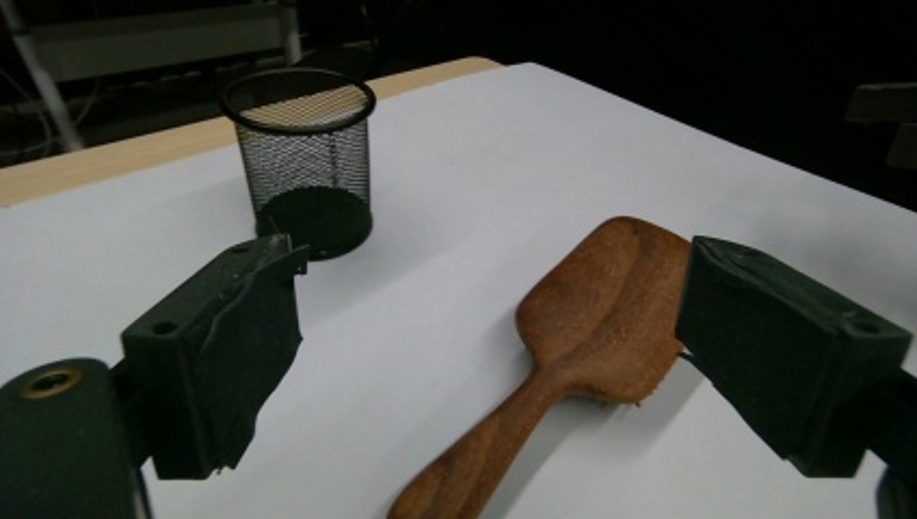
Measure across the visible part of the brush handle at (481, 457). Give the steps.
True size ≈ 2.3 cm
Opposite edges: (463, 437), (500, 479)
Size in pixels = √((500 − 463)² + (479 − 437)²) = 56 px
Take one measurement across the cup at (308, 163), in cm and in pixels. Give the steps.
True size ≈ 7.4 cm
Opposite edges: (243, 161), (368, 165)
Size in pixels = √((368 − 243)² + (165 − 161)²) = 125 px
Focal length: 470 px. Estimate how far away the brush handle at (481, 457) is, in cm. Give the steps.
Distance from the camera = focal length × true size ÷ size in pixels = 470 × 2.3 ÷ 56 = 19.3 cm
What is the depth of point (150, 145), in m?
0.44
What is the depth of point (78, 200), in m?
0.34
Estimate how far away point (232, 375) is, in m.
0.07
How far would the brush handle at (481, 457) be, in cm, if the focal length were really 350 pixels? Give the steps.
Distance from the camera = focal length × true size ÷ size in pixels = 350 × 2.3 ÷ 56 = 14.4 cm
